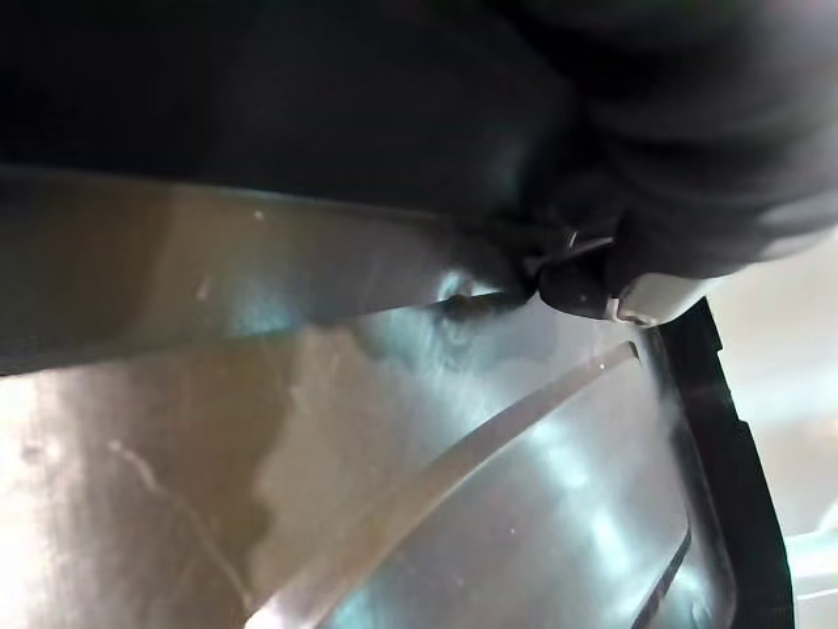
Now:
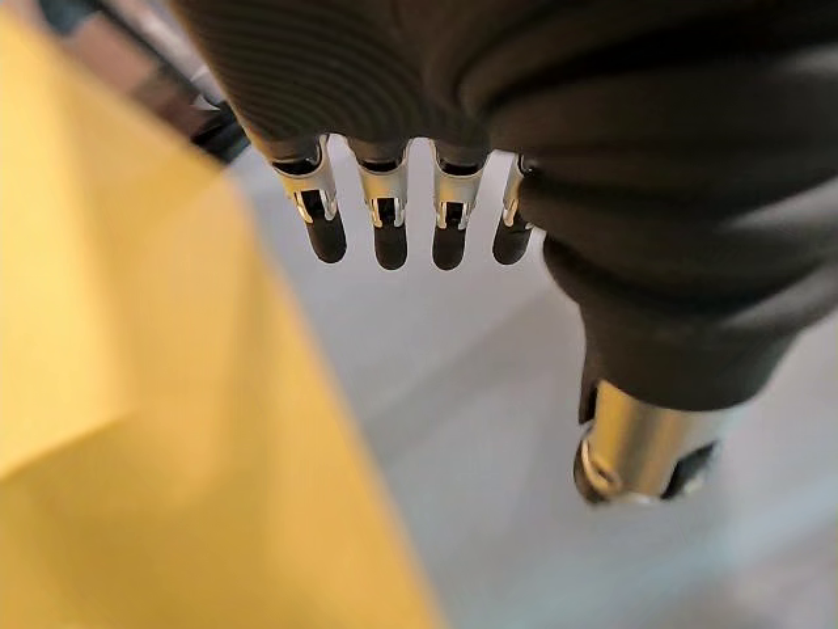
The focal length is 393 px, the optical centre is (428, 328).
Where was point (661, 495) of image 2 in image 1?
on the gripper
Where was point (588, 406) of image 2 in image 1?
on the gripper
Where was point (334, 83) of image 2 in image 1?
on the gripper
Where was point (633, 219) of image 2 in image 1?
on the gripper
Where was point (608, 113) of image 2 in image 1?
on the gripper
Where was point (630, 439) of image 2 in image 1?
on the gripper
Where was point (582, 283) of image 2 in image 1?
on the gripper
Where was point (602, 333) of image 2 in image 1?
on the gripper
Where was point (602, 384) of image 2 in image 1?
on the gripper
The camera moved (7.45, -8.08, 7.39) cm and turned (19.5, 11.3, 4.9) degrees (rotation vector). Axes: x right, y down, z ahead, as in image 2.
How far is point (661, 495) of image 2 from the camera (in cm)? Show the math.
Same point in image 1: it moves with the camera, so can't triangulate
Depth by eye ~ 6.6 cm
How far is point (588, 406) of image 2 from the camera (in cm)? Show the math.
Same point in image 1: it moves with the camera, so can't triangulate
Depth by eye ~ 7.3 cm
